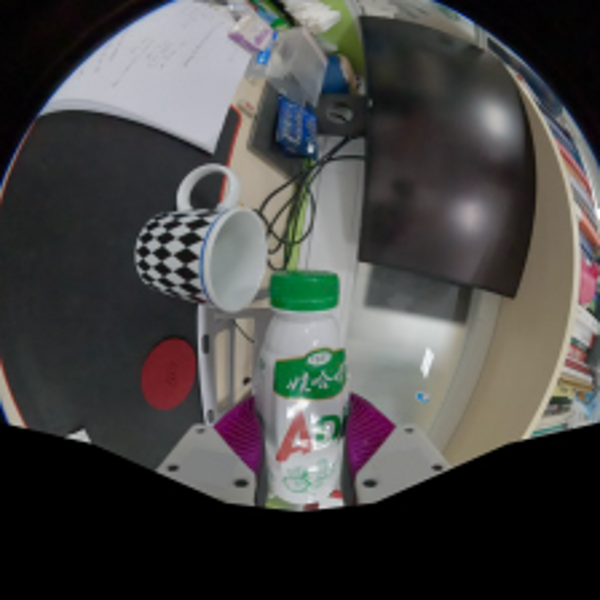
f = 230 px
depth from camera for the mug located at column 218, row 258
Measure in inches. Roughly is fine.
8
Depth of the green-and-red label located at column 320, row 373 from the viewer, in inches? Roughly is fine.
4
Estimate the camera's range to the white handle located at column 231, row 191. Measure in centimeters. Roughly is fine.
16
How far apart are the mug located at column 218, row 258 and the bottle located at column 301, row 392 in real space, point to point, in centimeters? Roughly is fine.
15
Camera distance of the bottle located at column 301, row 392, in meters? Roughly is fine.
0.10
